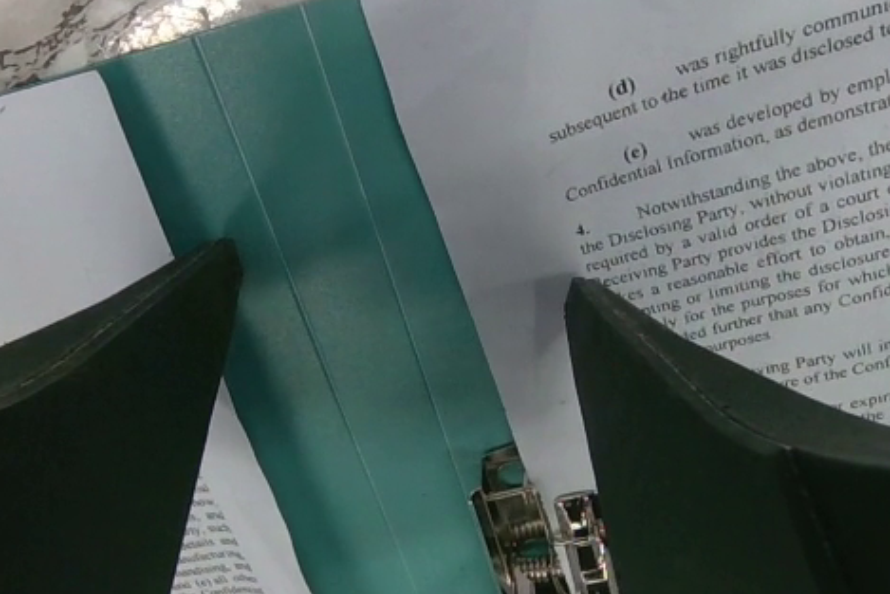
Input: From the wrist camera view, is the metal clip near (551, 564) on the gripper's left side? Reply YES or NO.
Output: NO
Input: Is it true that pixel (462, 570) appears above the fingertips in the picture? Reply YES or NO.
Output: NO
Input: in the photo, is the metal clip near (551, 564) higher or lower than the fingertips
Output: lower
